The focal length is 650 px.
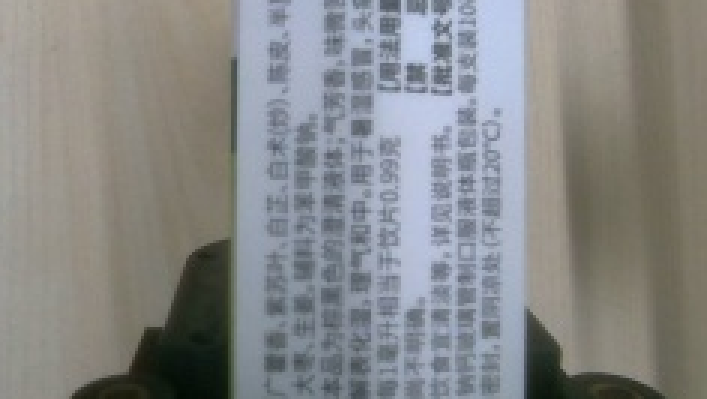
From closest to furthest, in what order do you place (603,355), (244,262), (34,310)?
(244,262)
(34,310)
(603,355)

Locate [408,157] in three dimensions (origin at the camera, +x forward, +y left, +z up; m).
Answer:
(0.069, -0.005, 0.004)

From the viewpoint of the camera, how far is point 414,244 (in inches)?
2.69

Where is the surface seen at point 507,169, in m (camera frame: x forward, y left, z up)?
(0.072, -0.016, 0.003)

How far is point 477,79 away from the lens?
72 mm

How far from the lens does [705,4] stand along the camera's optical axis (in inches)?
7.90

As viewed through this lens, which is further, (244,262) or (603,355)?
(603,355)

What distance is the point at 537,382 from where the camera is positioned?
0.079 metres

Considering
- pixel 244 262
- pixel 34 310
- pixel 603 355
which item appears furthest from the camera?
pixel 603 355

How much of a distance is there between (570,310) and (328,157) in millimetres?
143

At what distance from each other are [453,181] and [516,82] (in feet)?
0.043

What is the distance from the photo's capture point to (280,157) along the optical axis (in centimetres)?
6.7

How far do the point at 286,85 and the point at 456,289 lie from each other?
0.028 m

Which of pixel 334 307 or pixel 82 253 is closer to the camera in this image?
pixel 334 307

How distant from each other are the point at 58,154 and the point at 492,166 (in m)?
0.137

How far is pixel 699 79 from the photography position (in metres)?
0.199

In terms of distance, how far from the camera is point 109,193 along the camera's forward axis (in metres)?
0.172

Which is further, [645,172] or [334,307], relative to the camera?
[645,172]

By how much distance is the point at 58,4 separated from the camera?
0.570ft

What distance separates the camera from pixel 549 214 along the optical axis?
19.1cm

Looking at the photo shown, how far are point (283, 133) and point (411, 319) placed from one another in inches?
0.92

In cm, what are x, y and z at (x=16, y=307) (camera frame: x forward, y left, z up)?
(16.4, 9.1, -2.9)
